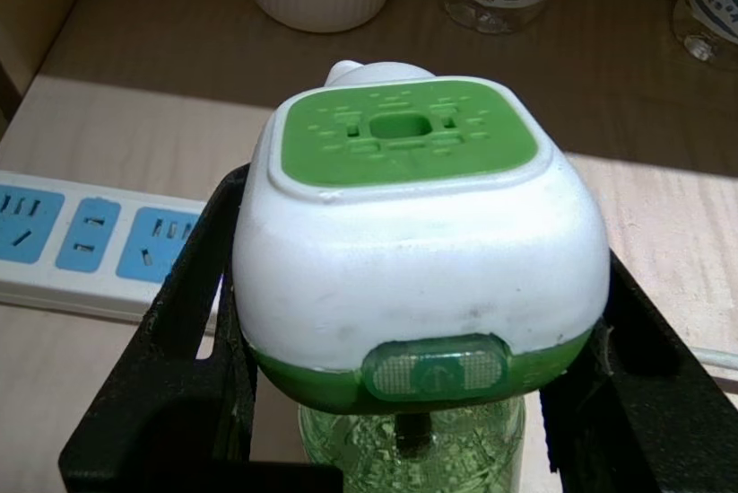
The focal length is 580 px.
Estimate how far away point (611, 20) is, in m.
0.398
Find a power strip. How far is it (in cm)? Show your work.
Location: (56, 244)
Edge pixels: (50, 309), (68, 181)
Span in pixels = sqrt((68 - 50)^2 + (309 - 181)^2) = 129 px
Real span ≈ 6.2 cm
Depth = focal length * real span / span in pixels = 580 * 6.2 / 129 = 27.9 cm
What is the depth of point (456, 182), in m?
0.070
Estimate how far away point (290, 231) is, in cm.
6.8
